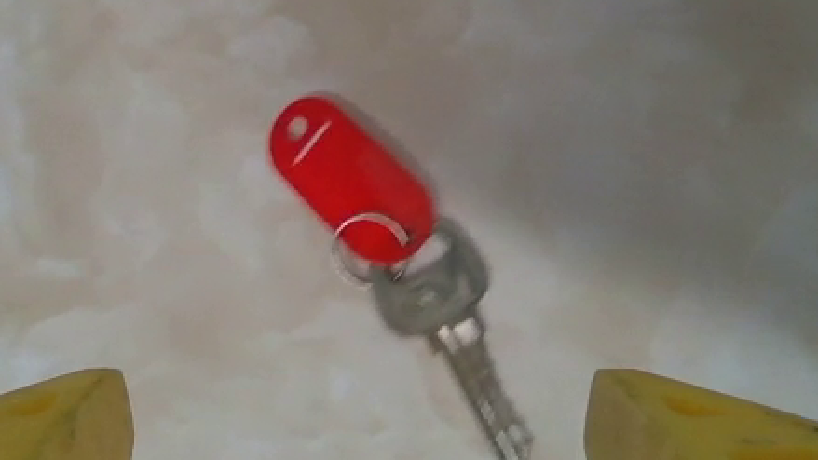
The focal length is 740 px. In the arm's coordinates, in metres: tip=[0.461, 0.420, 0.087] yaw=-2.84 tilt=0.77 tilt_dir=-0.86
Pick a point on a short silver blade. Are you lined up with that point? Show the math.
Short silver blade: at (466, 354)
Where the gripper would land if lowered straight down: (476, 366)
Offset right in the image ~ -0.002 m
Offset up in the image ~ 0.003 m
Image right, in the arm's axes = (cos(yaw), sin(yaw)) = (cos(-2.84), sin(-2.84)) = (-0.955, -0.297)
Image up, in the arm's axes = (-sin(yaw), cos(yaw)) = (0.297, -0.955)
Move = offset right * image right + offset up * image up = -0.002 * (-0.955, -0.297) + 0.003 * (0.297, -0.955) = (0.003, -0.002) m
Goal = tip + move = (0.461, 0.420) + (0.003, -0.002) = (0.464, 0.418) m
Distance to move = sqrt(0.003**2 + (-0.002)**2) = 0.004 m
Lined up (within 0.02 m)? 0.004 < 0.02, so yes
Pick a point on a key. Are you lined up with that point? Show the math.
Key: at (351, 168)
Where the gripper would land if lowered straight down: (476, 366)
Offset right in the image ~ -0.026 m
Offset up in the image ~ 0.044 m
Image right, in the arm's axes = (cos(yaw), sin(yaw)) = (cos(-2.84), sin(-2.84)) = (-0.955, -0.297)
Image up, in the arm's axes = (-sin(yaw), cos(yaw)) = (0.297, -0.955)
Move = offset right * image right + offset up * image up = -0.026 * (-0.955, -0.297) + 0.044 * (0.297, -0.955) = (0.038, -0.034) m
Goal = tip + move = (0.461, 0.420) + (0.038, -0.034) = (0.499, 0.386) m
Distance to move = sqrt(0.038**2 + (-0.034)**2) = 0.051 m
Lined up (within 0.02 m)? 0.051 >= 0.02, so no
